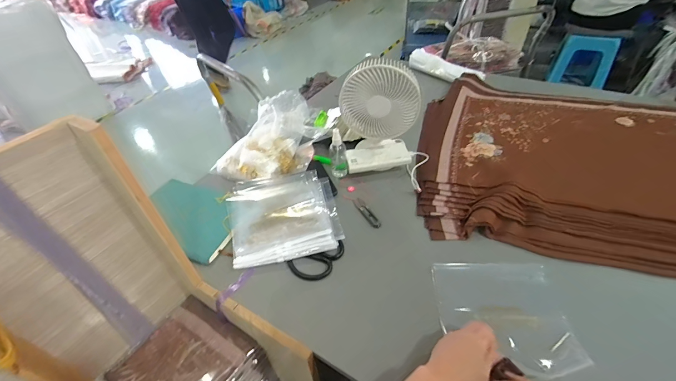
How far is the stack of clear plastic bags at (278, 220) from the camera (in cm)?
69.3
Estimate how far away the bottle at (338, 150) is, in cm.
77.3
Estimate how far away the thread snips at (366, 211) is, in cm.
70.7
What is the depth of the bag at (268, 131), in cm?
83.6
